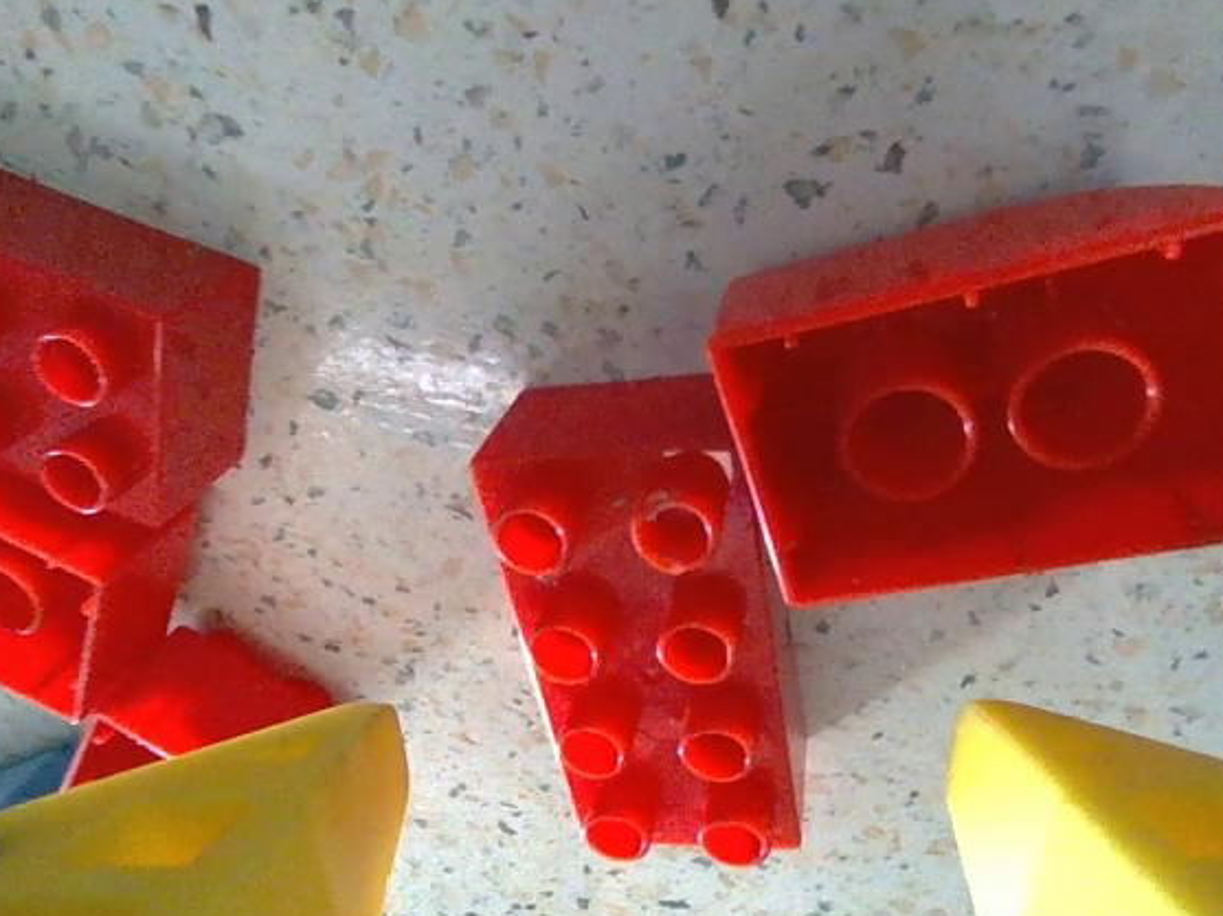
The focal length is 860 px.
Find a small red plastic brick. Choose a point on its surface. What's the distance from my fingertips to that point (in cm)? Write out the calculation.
Where the fingertips would meet: pixel (674, 745), depth ≈ 9.3 cm
Small red plastic brick: pixel (104, 330), depth ≈ 9.6 cm
Ahead = object depth - fingertip depth = 9.6 - 9.3 = 0.3 cm
Right of the fingertips ≈ -6.4 cm
Down from the fingertips ≈ -4.5 cm
Straight-line distance = √(ahead² + right² + down²) = √(0.3² + (-6.4)² + (-4.5)²) = 7.8 cm
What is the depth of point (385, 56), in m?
0.096
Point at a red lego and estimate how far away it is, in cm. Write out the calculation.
Location: (1037, 385)
Edge pixels: (986, 215), (1040, 567)
Size in the image = √((1040 - 986)² + (567 - 215)²) = 356 px
Physical size ≈ 3.6 cm
Distance = focal length · physical size / size in the image = 860 · 3.6 / 356 = 8.7 cm
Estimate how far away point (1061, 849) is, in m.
0.069
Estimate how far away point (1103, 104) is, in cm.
8.6
